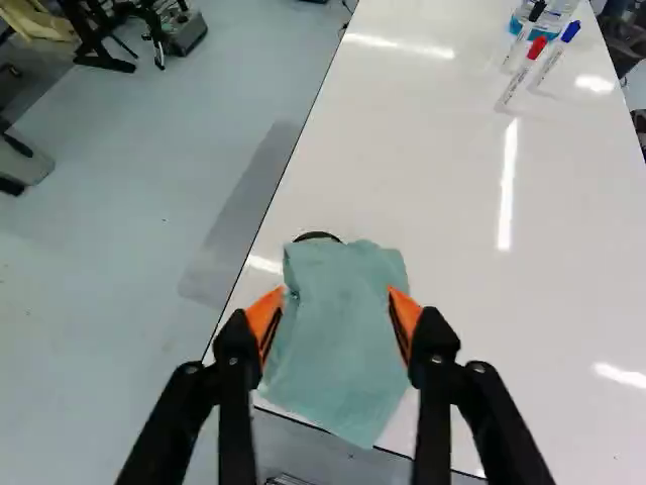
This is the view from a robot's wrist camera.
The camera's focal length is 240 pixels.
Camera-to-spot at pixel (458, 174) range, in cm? roughly 38.6 cm
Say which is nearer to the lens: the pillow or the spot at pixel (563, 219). The camera can't see the pillow from here.
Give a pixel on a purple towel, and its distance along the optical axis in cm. I'd need a view that shows the purple towel, and this one doesn't.
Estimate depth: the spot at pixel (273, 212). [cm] roughly 35.9 cm
